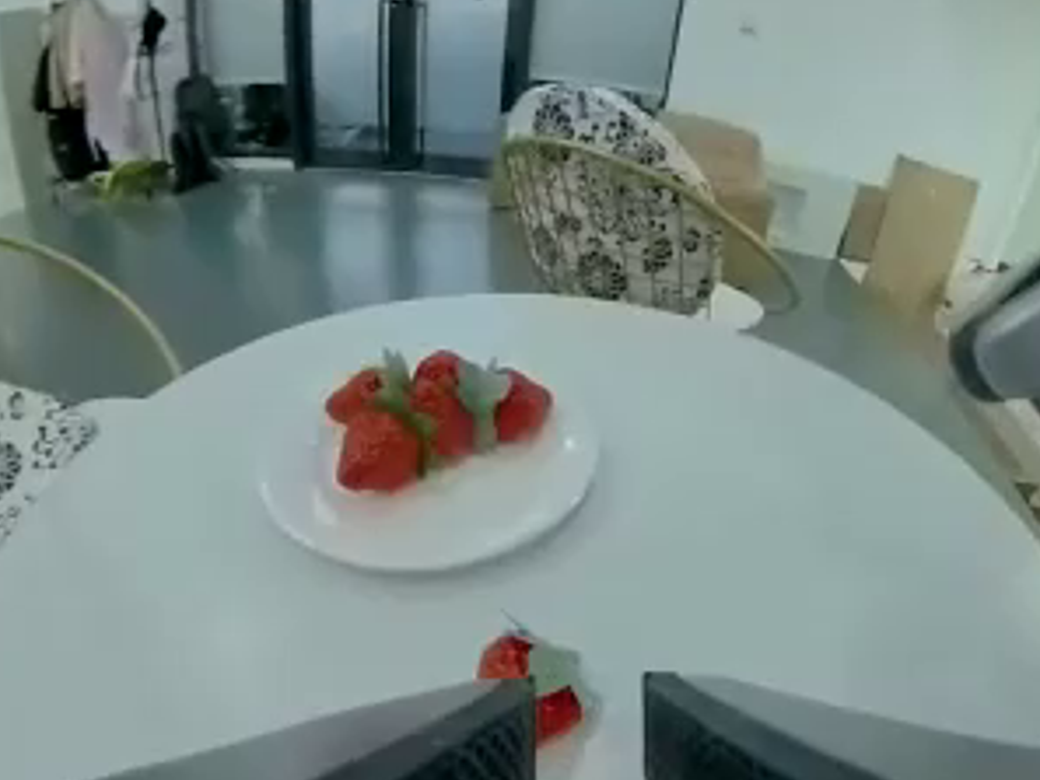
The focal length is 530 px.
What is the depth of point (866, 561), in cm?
22.4
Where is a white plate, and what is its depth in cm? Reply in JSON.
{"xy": [306, 519], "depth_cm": 19.3}
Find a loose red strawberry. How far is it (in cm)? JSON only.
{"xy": [530, 662], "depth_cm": 15.4}
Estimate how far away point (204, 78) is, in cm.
267.7
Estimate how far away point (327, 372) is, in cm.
28.6
